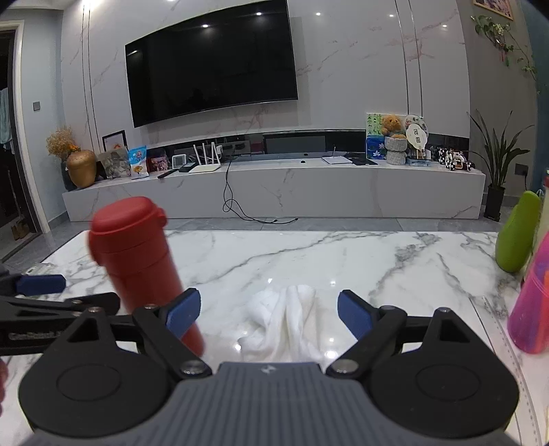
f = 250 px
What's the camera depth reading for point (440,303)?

11.2 inches

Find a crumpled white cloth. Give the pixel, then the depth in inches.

(288,319), 11.0 inches

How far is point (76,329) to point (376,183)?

59.1 inches

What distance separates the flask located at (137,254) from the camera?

7.0 inches

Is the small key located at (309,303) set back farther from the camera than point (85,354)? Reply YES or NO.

I don't see any small key in this image.

